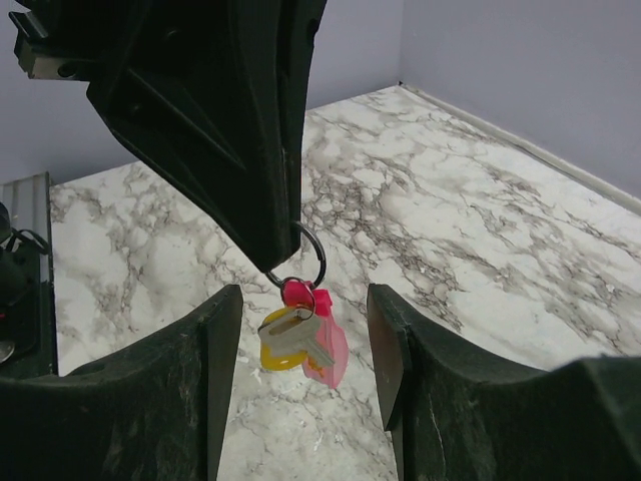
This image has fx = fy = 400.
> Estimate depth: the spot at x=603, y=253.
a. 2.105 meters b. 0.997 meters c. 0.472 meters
c
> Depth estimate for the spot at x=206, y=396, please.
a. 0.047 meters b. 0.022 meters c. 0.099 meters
c
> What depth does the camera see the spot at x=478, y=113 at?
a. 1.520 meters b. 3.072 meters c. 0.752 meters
c
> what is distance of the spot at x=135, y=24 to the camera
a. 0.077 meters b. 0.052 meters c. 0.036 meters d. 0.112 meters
d
